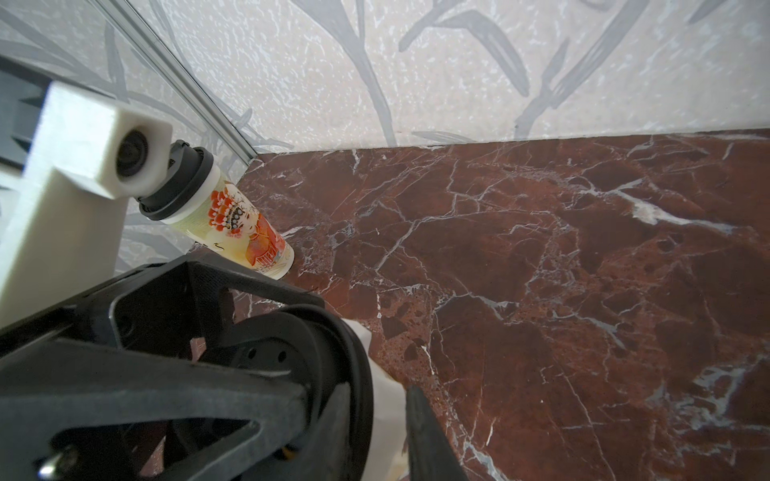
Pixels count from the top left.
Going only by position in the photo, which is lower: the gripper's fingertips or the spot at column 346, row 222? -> In the photo, the gripper's fingertips appear lower than the spot at column 346, row 222.
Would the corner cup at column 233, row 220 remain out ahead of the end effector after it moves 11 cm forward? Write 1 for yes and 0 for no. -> 1
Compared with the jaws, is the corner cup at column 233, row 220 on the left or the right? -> For the corner cup at column 233, row 220, it's left.
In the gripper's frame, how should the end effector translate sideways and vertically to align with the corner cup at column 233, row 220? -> You'd move 16.7 cm to the left and 3.0 cm down.
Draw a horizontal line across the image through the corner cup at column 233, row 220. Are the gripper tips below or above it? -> The gripper tips appear below the corner cup at column 233, row 220 in the image.
